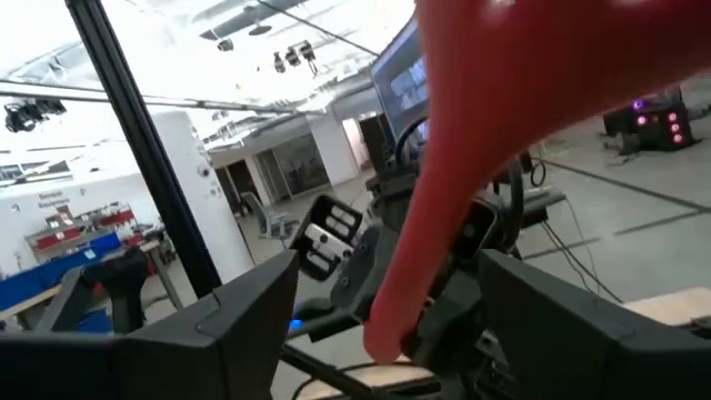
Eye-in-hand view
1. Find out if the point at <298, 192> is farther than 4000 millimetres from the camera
yes
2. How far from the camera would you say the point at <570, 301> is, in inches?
About 2.8 inches.
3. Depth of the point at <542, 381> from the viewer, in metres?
The camera is 0.076 metres from the point at <542, 381>.
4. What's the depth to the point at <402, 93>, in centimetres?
Maybe 111.8 centimetres.
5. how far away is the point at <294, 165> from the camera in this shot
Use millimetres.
Depth: 5207 millimetres.
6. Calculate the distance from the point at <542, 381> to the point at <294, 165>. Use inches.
Close to 206.4 inches.
